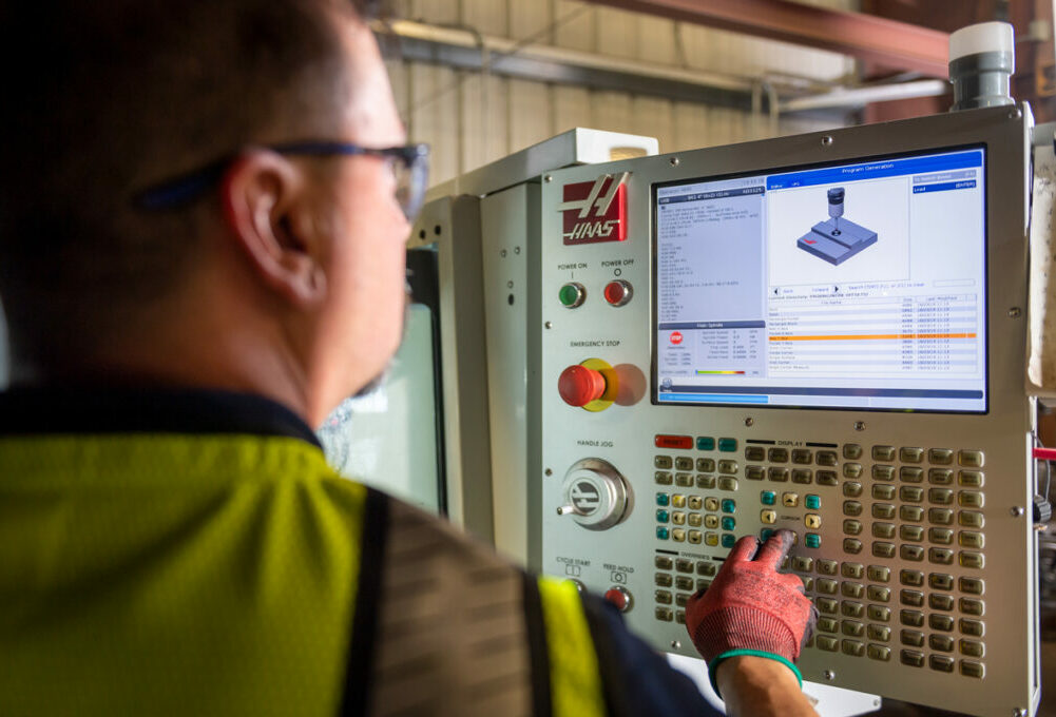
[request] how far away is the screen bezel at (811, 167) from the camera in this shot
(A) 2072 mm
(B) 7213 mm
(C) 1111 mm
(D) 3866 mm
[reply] C
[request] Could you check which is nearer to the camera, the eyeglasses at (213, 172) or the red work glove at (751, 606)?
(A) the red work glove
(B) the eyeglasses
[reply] B
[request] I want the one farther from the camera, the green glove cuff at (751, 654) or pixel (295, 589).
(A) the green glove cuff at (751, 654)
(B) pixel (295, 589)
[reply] A
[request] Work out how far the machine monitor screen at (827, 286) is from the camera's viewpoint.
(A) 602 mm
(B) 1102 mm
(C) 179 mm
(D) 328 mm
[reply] B
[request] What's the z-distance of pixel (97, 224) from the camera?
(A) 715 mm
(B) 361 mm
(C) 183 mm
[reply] A
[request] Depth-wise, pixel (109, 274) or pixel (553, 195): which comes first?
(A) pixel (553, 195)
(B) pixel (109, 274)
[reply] B
